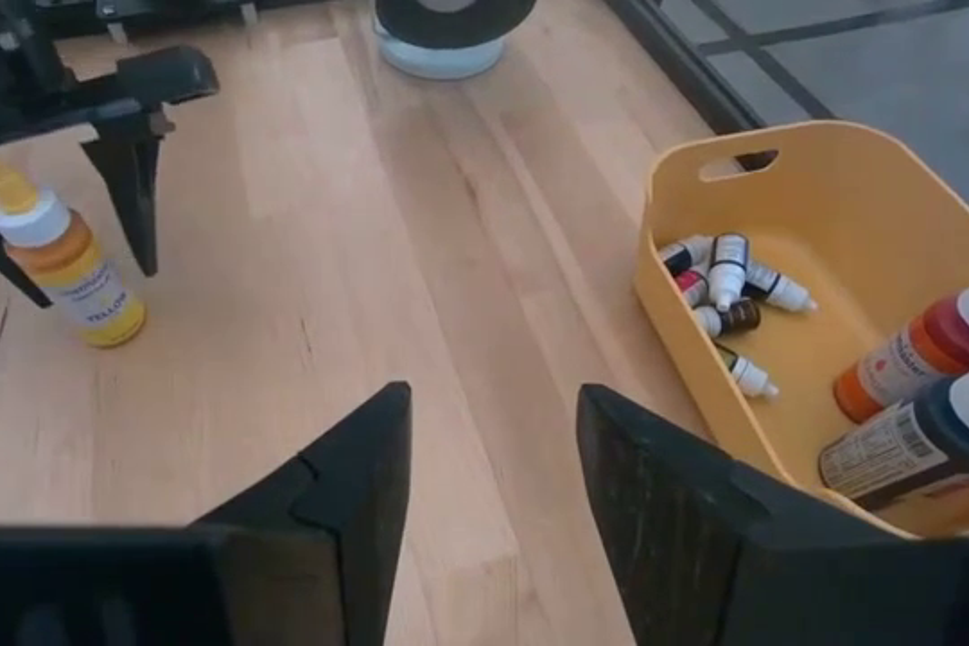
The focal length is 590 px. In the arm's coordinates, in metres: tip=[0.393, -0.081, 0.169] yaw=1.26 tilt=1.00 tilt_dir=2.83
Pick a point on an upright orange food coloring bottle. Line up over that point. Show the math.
Upright orange food coloring bottle: pixel (67, 264)
Going straight down, the gripper lands at: (460, 611)
Offset right in the picture ≈ -0.182 m
Offset up in the picture ≈ 0.132 m
Picture right, in the arm's axes = (cos(yaw), sin(yaw)) = (cos(1.26), sin(1.26)) = (0.306, 0.952)
Picture up, in the arm's axes = (-sin(yaw), cos(yaw)) = (-0.952, 0.306)
Move = offset right × picture right + offset up × picture up = -0.182 × (0.306, 0.952) + 0.132 × (-0.952, 0.306) = (-0.181, -0.133) m
Goal = tip + move = (0.393, -0.081) + (-0.181, -0.133) = (0.212, -0.214) m
Distance to move = √((-0.181)² + (-0.133)²) = 0.225 m
Lined up before the move (within 0.02 m)? 0.225 ≥ 0.02, so no
